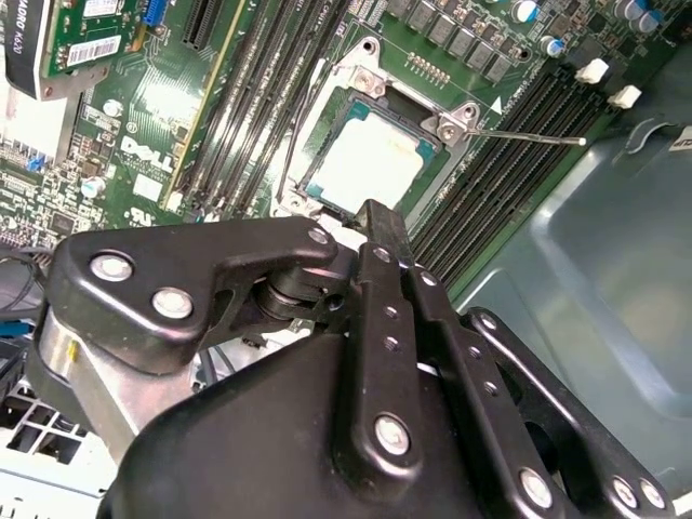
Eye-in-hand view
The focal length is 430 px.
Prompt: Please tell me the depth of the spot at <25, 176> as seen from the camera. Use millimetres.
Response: 222 millimetres

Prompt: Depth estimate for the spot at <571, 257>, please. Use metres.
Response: 0.198 metres

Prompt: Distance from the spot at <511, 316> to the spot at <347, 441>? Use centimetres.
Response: 17.6 centimetres

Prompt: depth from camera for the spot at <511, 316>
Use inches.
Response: 8.4 inches

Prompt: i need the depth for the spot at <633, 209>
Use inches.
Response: 7.1 inches

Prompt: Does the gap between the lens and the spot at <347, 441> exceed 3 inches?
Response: Nope

